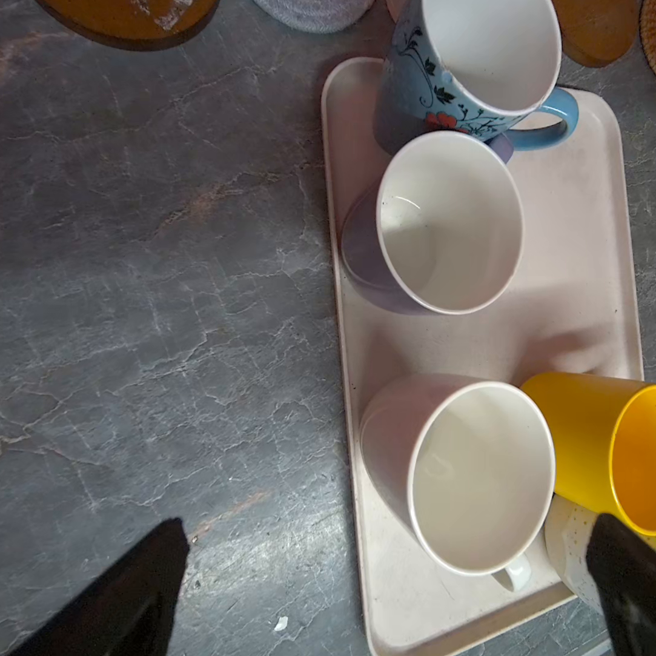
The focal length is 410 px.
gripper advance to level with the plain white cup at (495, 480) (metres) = 0.10
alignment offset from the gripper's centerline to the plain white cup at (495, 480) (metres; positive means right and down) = +0.06, +0.10
